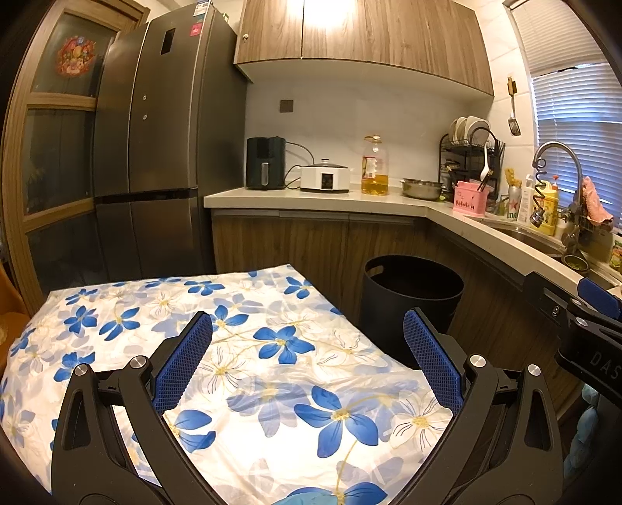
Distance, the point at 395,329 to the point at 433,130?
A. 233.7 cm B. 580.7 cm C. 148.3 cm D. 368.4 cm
C. 148.3 cm
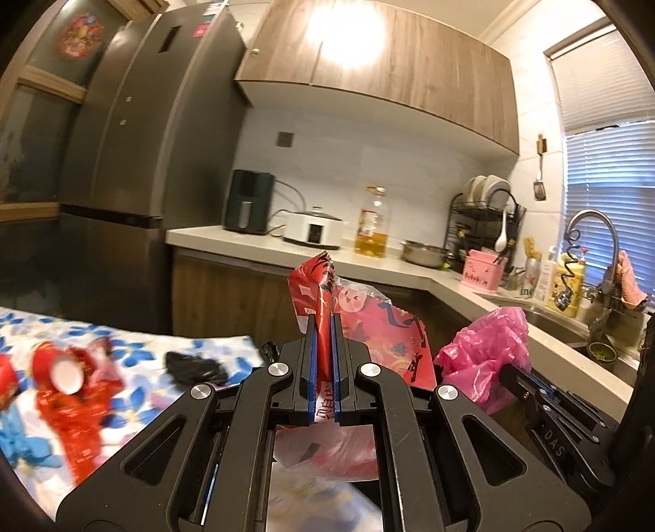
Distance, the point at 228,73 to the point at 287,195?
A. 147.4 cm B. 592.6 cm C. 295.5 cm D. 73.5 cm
D. 73.5 cm
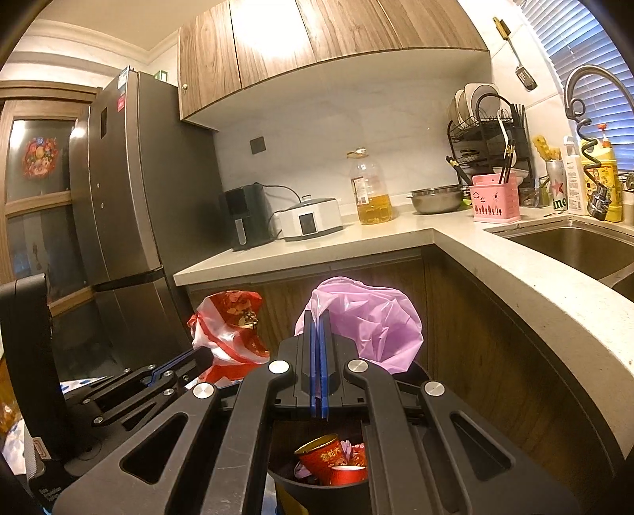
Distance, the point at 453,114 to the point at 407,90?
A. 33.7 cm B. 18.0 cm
A. 33.7 cm
